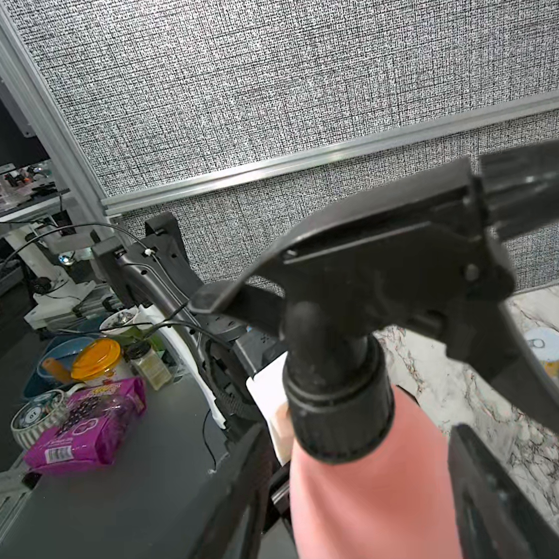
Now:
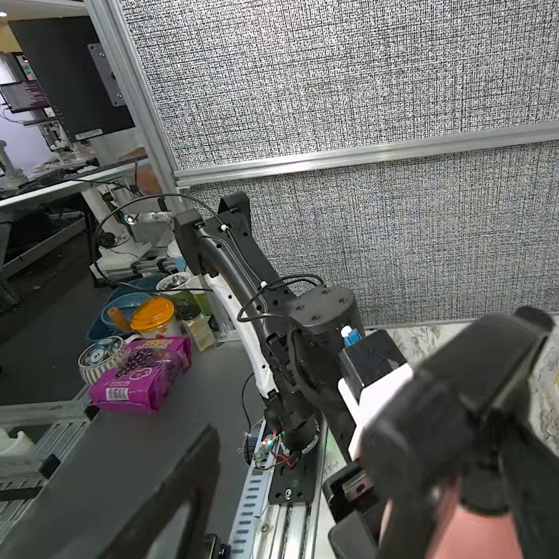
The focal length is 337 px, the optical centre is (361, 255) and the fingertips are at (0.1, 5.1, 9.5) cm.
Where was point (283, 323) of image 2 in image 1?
[218, 345]
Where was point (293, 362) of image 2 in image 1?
[231, 383]
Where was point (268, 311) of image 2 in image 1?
[201, 333]
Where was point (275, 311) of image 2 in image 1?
[210, 332]
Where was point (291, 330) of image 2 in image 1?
[224, 350]
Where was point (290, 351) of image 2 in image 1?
[229, 373]
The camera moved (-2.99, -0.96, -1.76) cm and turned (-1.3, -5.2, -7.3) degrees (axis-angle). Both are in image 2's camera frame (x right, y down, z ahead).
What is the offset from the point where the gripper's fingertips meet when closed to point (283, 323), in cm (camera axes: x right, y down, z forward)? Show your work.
In image 1: (218, 345)
Lens distortion: small
With the camera's turn undone = (218, 345) rotated by (1.3, 5.2, 7.3) degrees = (244, 318)
Shift in x = 244 - 283 = -39 px
Pixels from centre = 244 - 361 = -117 px
Depth = (focal length · move right - pixels from centre · move ahead) / shift = (337 · (-2.99) - (-117) · (-1.76)) / (-39) = (-1007.63 - 205.92) / (-39) = -1213.55 / (-39) = 31.1 cm
Right of the camera ≈ -7.3 cm
Down from the camera ≈ 5.9 cm
Offset = (right, down, depth) - fingertips = (-7.3, 5.9, 31.1) - (0.1, 5.1, 9.5) = (-7.4, 0.8, 21.6) cm
Between the fingers? no
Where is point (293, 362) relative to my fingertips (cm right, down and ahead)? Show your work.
In image 1: (231, 383)
Lens distortion: small
With the camera's turn undone = (231, 383) rotated by (1.3, 5.2, 7.3) degrees = (252, 356)
Shift in x = 252 - 293 = -41 px
Pixels from centre = 252 - 361 = -109 px
Depth = (focal length · move right - pixels from centre · move ahead) / shift = (337 · (-2.99) - (-109) · (-1.76)) / (-41) = (-1007.63 - 191.84) / (-41) = -1199.47 / (-41) = 29.3 cm
Right of the camera ≈ -6.0 cm
Down from the camera ≈ 8.6 cm
Offset = (right, down, depth) - fingertips = (-6.0, 8.6, 29.3) - (0.1, 5.1, 9.5) = (-6.1, 3.5, 19.8) cm
Between the fingers? no
